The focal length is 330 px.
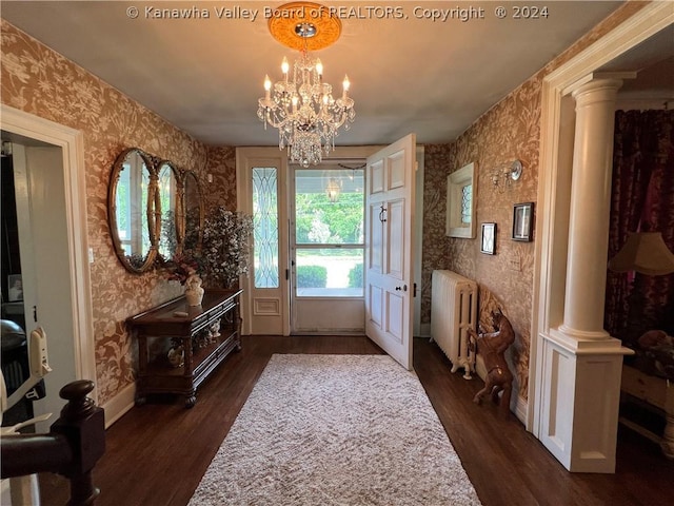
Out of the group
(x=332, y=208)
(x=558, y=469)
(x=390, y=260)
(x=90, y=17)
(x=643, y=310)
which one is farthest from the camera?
(x=332, y=208)

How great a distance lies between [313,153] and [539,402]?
2385 mm

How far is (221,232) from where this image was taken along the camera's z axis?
3.81 meters

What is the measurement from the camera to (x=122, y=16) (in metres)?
1.67

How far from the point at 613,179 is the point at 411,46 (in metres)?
1.70

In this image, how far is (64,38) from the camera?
1853mm

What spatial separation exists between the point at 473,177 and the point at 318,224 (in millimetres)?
1967

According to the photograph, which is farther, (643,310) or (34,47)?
(643,310)

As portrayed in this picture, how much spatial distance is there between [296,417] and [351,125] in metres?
2.75

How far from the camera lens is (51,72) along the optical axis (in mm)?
1966

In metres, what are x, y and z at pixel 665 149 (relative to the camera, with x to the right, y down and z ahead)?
(2.33, -0.74, 2.32)

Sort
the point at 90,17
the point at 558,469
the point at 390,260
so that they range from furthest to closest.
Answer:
the point at 390,260, the point at 558,469, the point at 90,17

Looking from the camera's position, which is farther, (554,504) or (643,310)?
(643,310)

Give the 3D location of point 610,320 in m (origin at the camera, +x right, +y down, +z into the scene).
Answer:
(2.03, 0.50, 2.43)

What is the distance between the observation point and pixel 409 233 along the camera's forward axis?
3199 mm

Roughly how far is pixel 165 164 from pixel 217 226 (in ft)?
2.87

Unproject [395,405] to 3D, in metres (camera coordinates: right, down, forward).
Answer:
(0.48, 1.25, 2.69)

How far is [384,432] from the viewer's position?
91.8 inches

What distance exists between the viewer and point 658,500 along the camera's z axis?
5.81 ft

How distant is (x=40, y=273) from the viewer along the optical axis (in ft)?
7.05

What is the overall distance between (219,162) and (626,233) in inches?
166

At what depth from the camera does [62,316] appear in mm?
2152

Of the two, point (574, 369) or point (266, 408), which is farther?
point (266, 408)
